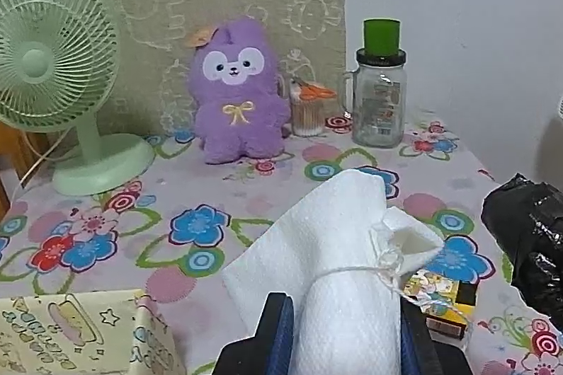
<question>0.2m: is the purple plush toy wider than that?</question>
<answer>Nope.</answer>
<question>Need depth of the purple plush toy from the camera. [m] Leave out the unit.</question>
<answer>0.602</answer>
